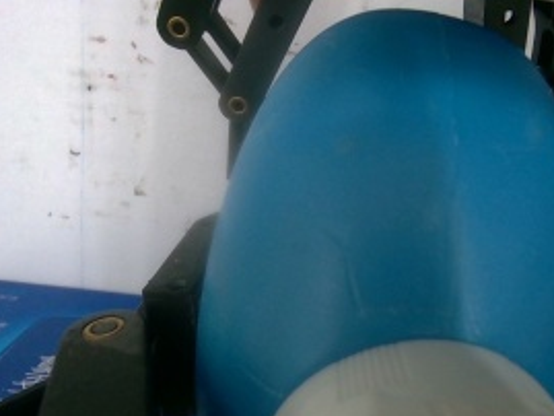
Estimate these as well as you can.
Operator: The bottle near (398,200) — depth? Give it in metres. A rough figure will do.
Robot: approx. 0.06 metres
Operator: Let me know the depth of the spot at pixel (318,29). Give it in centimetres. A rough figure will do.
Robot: approx. 29 centimetres
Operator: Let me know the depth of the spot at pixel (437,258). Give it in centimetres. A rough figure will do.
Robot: approx. 6 centimetres
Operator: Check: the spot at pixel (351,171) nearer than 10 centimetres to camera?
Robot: yes
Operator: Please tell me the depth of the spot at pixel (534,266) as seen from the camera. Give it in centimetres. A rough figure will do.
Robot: approx. 6 centimetres
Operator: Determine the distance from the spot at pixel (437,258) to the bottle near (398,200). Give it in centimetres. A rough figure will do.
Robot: approx. 1 centimetre
